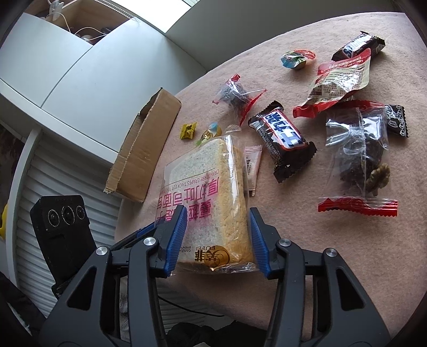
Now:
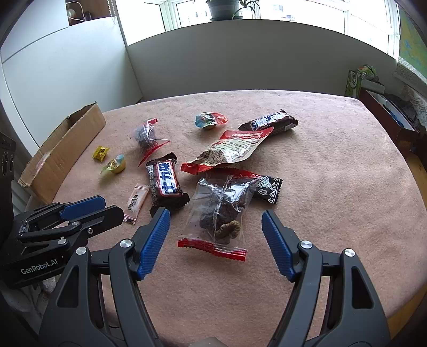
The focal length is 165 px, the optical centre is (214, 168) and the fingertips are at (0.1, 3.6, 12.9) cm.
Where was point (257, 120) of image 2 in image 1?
[346, 47]
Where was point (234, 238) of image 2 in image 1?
[383, 187]
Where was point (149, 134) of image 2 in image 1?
[238, 90]
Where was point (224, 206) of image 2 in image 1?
[370, 145]
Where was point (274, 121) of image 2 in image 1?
[363, 43]
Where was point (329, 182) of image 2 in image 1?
out of view
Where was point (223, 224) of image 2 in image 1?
[373, 169]
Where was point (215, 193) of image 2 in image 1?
[353, 131]
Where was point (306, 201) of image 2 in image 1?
out of view
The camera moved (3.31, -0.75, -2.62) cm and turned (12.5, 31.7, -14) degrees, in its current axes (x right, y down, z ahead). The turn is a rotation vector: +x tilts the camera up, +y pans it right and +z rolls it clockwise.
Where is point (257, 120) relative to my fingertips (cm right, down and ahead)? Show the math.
In image 1: (346, 47)
Lens distortion: too large to triangulate
Depth ≈ 21.0 cm
Right of the camera ≈ 5.8 cm
Down from the camera ≈ -6.4 cm
Offset = (right, down, depth) − fingertips = (5.8, -6.4, 21.0) − (0.1, 3.6, 12.9) = (5.7, -10.0, 8.1) cm
If I closed now, would that point be between the fingertips? no
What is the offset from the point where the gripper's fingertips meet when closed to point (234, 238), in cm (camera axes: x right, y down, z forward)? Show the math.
In image 1: (383, 187)
Lens distortion: too large to triangulate
Depth ≈ 12.1 cm
Right of the camera ≈ 1.6 cm
Down from the camera ≈ 5.5 cm
Offset = (right, down, depth) − fingertips = (1.6, 5.5, 12.1) − (0.1, 3.6, 12.9) = (1.5, 1.9, -0.8) cm
If I closed now, would that point be between the fingertips? maybe
